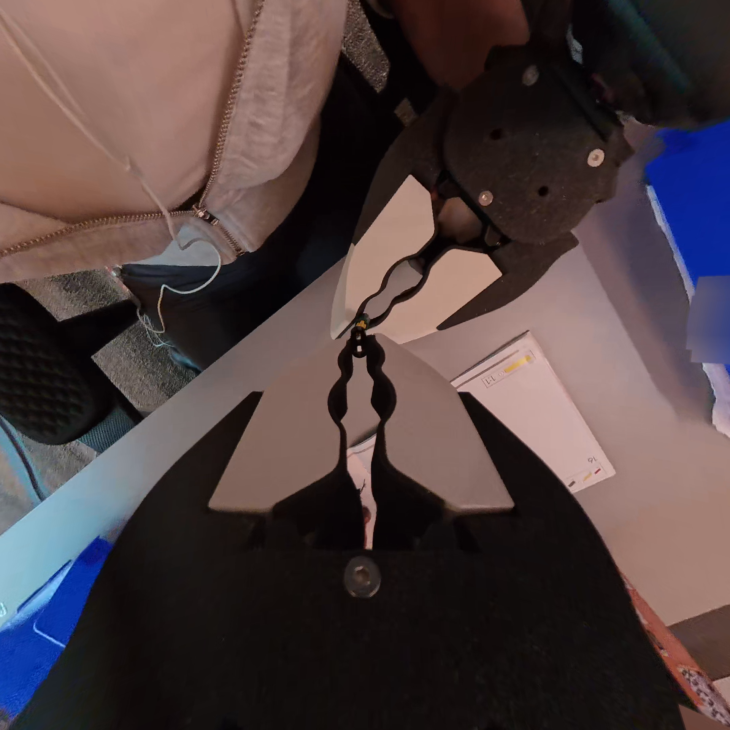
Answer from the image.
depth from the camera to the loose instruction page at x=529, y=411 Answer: 28.2 cm.
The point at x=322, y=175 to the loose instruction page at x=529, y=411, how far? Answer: 31.4 cm.
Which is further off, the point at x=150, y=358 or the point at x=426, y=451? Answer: The point at x=150, y=358.
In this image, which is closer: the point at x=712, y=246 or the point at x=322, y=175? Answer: The point at x=712, y=246.
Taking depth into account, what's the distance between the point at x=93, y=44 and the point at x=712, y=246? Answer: 33.8 cm.
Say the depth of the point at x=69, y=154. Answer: 13.2 cm.
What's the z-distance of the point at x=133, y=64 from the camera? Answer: 11.9 cm.
